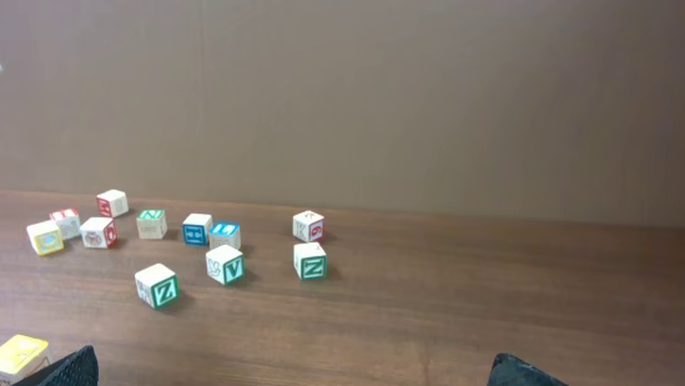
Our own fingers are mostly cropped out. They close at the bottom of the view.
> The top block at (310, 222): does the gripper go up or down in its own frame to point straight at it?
down
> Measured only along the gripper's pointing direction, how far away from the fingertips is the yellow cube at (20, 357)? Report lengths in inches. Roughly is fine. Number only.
5
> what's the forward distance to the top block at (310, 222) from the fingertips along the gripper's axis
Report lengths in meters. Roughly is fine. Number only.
0.41
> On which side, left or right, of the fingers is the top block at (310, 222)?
right
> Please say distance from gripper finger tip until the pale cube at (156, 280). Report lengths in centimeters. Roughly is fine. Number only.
34
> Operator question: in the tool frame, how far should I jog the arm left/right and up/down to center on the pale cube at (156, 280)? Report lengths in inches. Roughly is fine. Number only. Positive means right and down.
(-5, 6)
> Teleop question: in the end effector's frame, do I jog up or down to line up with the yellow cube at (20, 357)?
down
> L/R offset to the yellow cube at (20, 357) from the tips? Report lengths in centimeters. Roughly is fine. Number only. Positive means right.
-19
